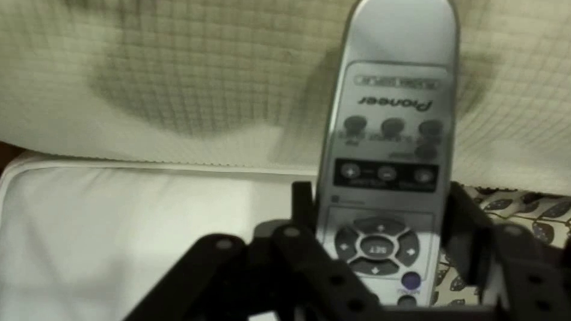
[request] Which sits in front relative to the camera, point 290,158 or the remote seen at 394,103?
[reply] The remote seen at 394,103, by the look of it.
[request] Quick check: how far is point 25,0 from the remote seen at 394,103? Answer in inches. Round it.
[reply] It's about 6 in.
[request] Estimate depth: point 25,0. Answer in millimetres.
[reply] Roughly 178 mm.
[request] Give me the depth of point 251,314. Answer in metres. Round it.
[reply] Approximately 0.12 m.
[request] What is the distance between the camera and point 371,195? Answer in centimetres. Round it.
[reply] Roughly 15 cm from the viewpoint.
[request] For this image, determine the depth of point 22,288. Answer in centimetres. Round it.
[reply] Estimated at 34 cm.
